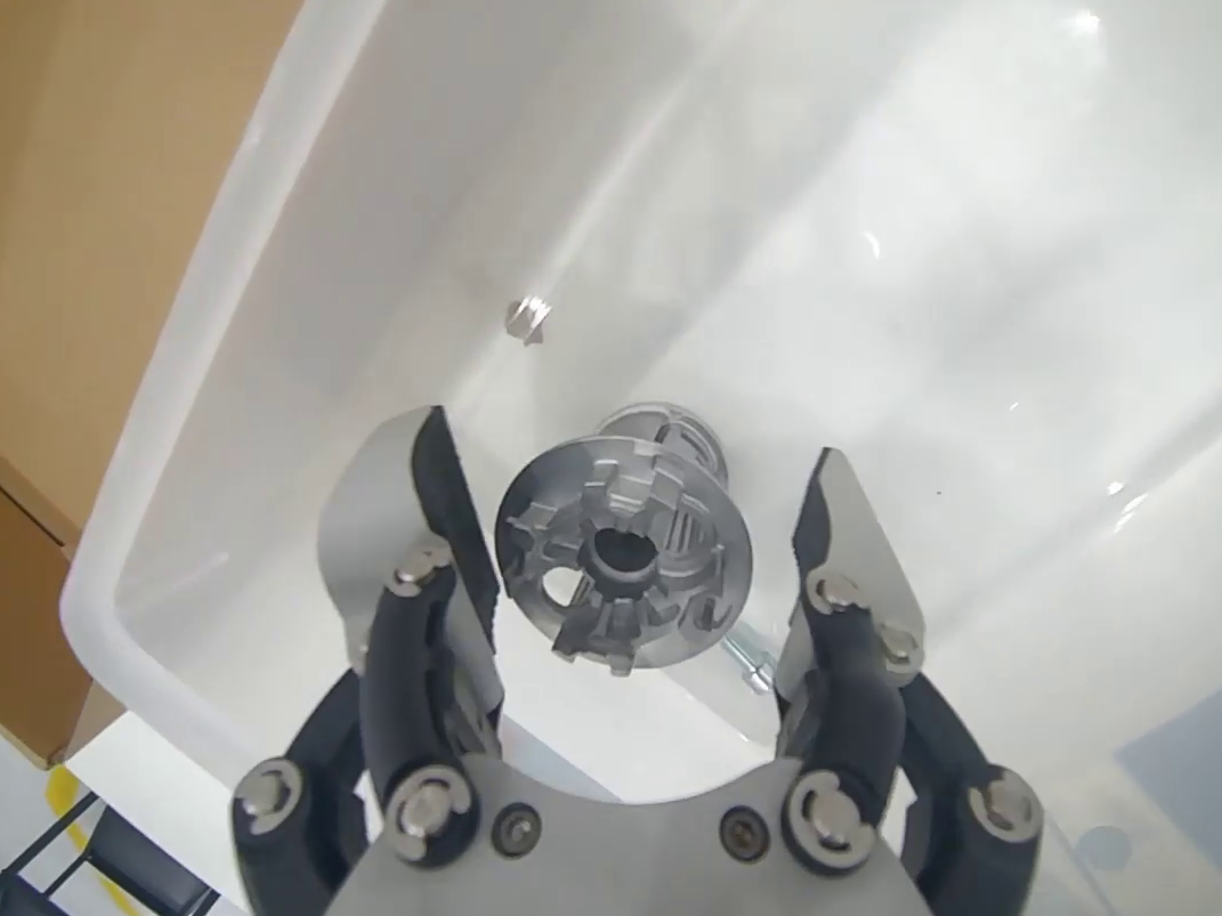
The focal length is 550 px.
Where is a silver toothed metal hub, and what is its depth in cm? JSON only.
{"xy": [625, 551], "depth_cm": 12.6}
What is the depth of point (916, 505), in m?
0.174
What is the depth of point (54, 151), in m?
0.177
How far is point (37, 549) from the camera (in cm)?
22.3
